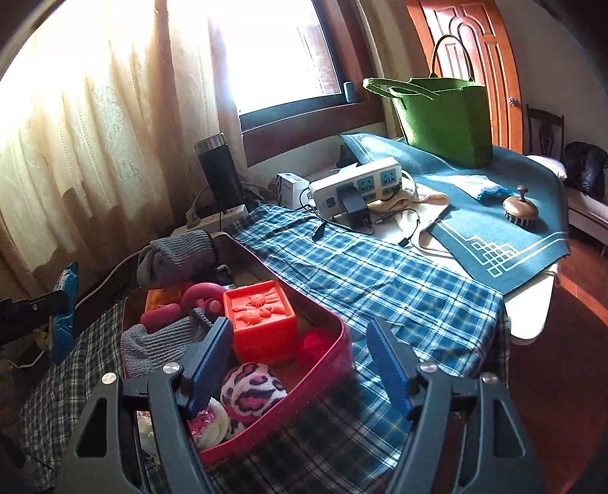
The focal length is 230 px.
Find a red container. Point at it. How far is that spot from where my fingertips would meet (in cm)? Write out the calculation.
Where the fingertips would meet: at (301, 323), depth ≈ 12.9 cm
Red container: at (260, 312), depth ≈ 17.6 cm
Ahead = object depth - fingertip depth = 17.6 - 12.9 = 4.7 cm
Right of the fingertips ≈ -3.1 cm
Down from the fingertips ≈ 0.5 cm
Distance = √(ahead² + right² + down²) = √(4.7² + (-3.1)² + 0.5²) = 5.7 cm
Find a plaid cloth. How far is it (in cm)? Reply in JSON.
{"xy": [341, 445], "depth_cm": 12.5}
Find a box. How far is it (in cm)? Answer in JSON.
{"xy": [290, 186], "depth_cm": 50.9}
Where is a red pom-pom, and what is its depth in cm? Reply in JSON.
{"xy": [313, 345], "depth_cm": 16.0}
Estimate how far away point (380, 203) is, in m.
0.432
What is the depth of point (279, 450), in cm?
13.1
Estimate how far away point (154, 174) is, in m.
0.452
